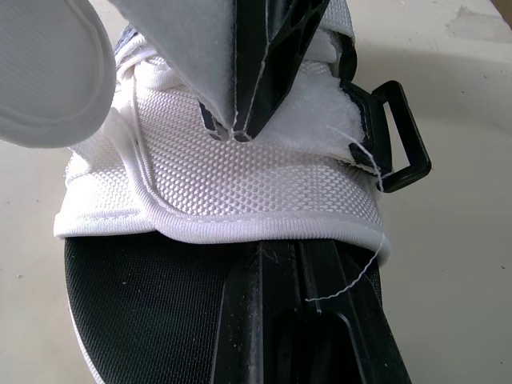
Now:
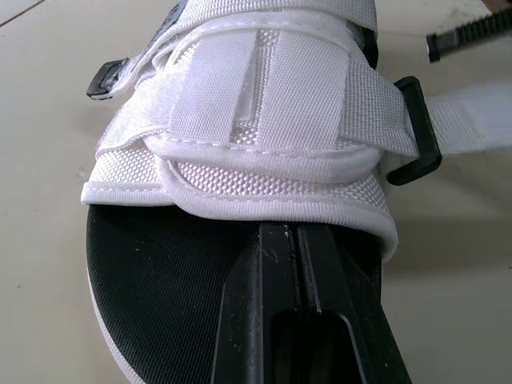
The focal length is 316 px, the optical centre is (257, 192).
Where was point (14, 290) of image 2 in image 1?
out of view
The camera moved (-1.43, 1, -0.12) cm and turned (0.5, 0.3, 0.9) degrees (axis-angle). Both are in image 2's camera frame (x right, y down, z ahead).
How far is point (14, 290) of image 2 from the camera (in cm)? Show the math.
Match in image 1: out of view, so can't triangulate
Depth by eye ≈ 9.9 cm
